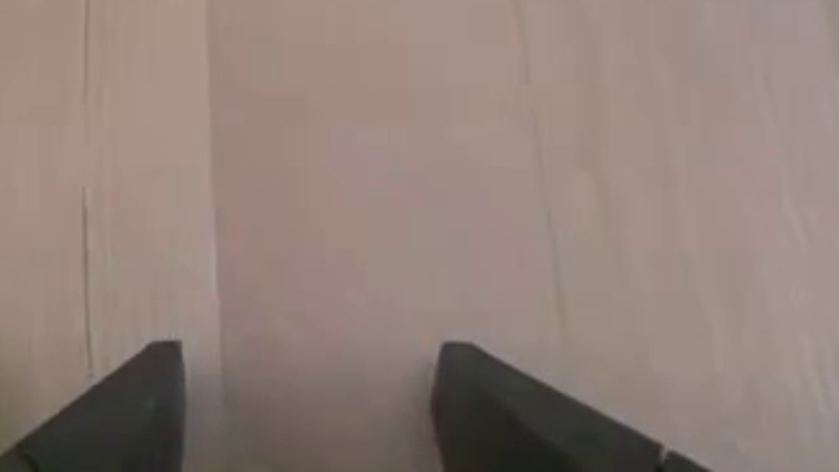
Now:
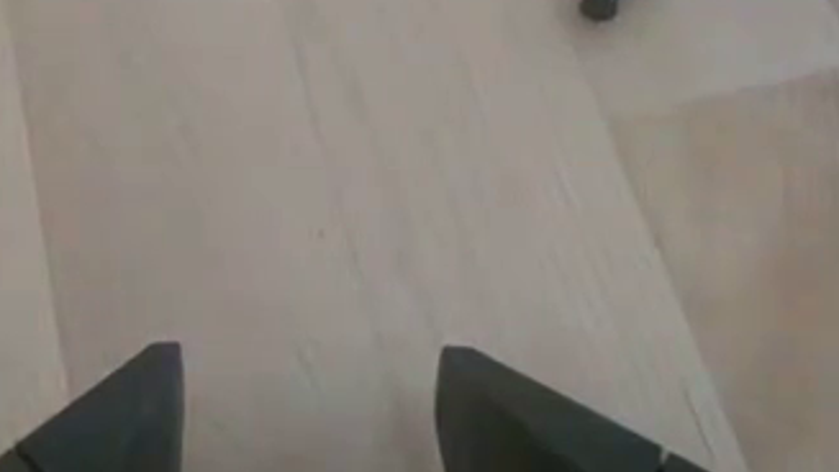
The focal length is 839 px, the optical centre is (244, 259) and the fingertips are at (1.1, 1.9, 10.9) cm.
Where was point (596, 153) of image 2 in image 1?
[819, 67]
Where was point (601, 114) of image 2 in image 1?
[832, 28]
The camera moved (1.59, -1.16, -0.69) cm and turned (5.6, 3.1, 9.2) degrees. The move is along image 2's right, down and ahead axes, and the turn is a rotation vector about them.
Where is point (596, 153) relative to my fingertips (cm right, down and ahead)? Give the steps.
Match in image 1: (819, 67)
Lens distortion: small
Without the rotation = (819, 67) rotated by (-5.6, -3.1, -9.2) degrees = (714, 76)
Parallax in x = 714 - 596 = 118 px
Pixels from centre = 714 - 244 = 470 px
Depth = (focal length * move right - pixels from centre * move ahead) / parallax = (839 * 1.59 - 470 * (-0.69)) / 118 = (1334.01 - (-324.3)) / 118 = 1658.31 / 118 = 14.1 cm
Right of the camera = (x - centre x) * depth / focal length = (596 - 244) * 14.1 / 839 = 5.9 cm
Down from the camera = (y - centre y) * depth / focal length = (153 - 259) * 14.1 / 839 = -1.8 cm
From the fingertips = (right, down, depth) - fingertips = (5.9, -1.8, 14.1) - (1.1, 1.9, 10.9) = (4.8, -3.7, 3.2) cm
If I closed now, would that point be between the fingertips? no
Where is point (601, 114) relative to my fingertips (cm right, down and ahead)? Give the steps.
Match in image 1: (832, 28)
Lens distortion: small
Without the rotation = (832, 28) rotated by (-5.6, -3.1, -9.2) degrees = (718, 39)
Parallax in x = 718 - 601 = 117 px
Pixels from centre = 718 - 244 = 474 px
Depth = (focal length * move right - pixels from centre * move ahead) / parallax = (839 * 1.59 - 474 * (-0.69)) / 117 = (1334.01 - (-327.06)) / 117 = 1661.07 / 117 = 14.2 cm
Right of the camera = (x - centre x) * depth / focal length = (601 - 244) * 14.2 / 839 = 6.0 cm
Down from the camera = (y - centre y) * depth / focal length = (114 - 259) * 14.2 / 839 = -2.5 cm
From the fingertips = (right, down, depth) - fingertips = (6.0, -2.5, 14.2) - (1.1, 1.9, 10.9) = (4.9, -4.4, 3.3) cm
If I closed now, would that point be between the fingertips? no
